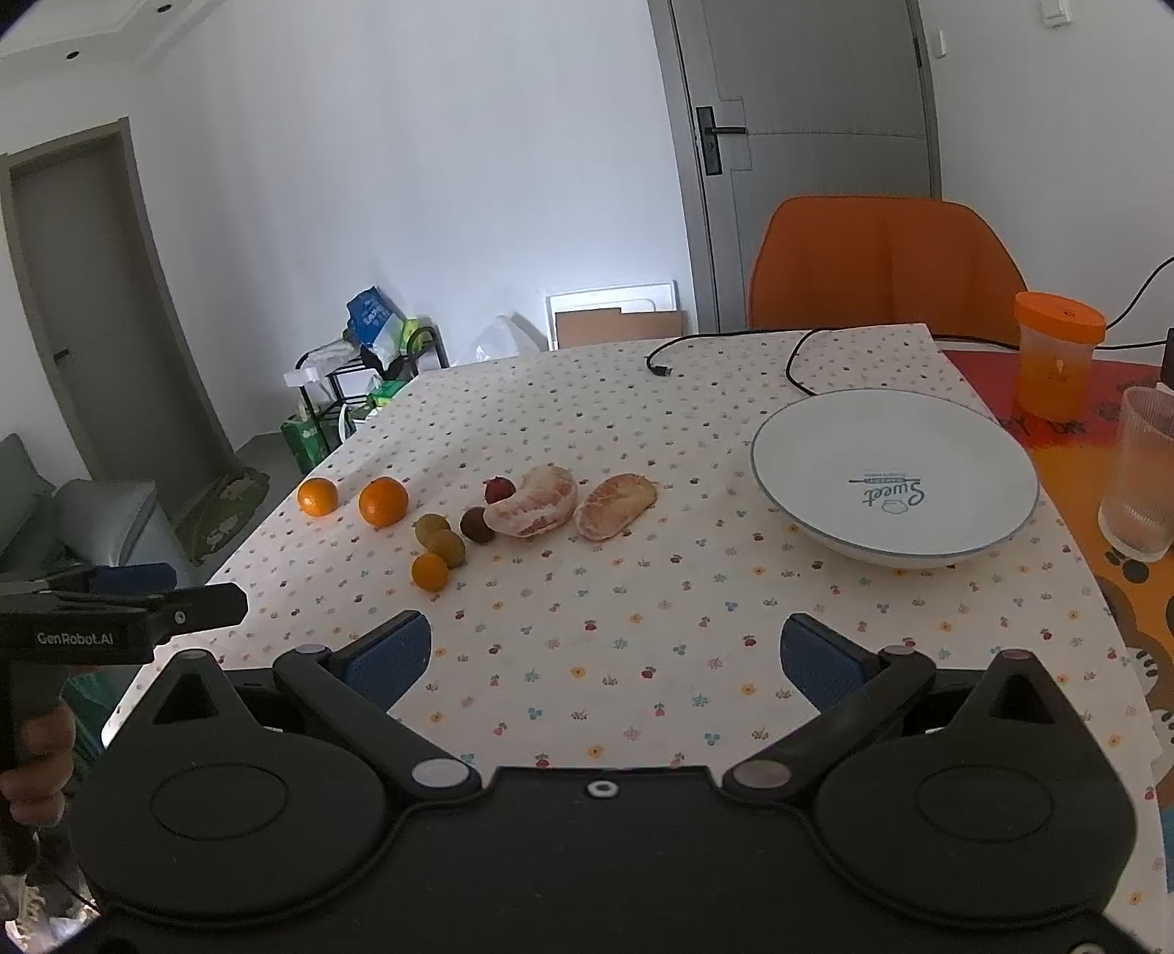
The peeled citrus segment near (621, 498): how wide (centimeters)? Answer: 3.5 cm
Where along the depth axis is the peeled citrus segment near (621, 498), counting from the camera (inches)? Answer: 15.3 in
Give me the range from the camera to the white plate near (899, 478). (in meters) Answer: 0.361 m
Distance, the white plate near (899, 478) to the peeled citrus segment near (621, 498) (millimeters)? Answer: 205 mm
